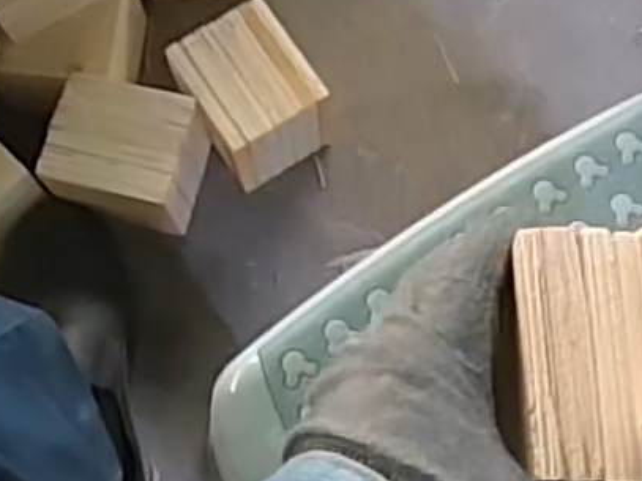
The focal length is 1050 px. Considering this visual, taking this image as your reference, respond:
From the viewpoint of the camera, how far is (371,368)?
0.386 meters

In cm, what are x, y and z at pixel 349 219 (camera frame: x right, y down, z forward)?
(2.2, -1.6, 81.2)

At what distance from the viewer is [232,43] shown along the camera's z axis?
29.84 inches

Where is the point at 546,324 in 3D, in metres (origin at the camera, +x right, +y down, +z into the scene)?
(0.083, 0.031, 0.384)

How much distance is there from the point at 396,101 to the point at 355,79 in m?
0.038

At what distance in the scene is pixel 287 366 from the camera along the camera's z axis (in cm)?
47.3

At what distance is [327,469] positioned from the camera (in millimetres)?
364

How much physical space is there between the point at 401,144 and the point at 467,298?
446mm

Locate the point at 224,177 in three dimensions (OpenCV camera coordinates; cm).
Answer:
(-7.5, -4.9, 82.1)

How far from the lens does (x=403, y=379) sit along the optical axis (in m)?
0.374

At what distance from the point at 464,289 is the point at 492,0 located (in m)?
0.519

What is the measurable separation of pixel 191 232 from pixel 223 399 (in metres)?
0.343

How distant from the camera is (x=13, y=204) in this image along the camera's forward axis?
2.560 feet

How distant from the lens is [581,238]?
0.391m

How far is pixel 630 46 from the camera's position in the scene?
0.841m

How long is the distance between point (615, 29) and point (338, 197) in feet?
0.874

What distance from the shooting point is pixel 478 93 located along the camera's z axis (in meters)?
0.834
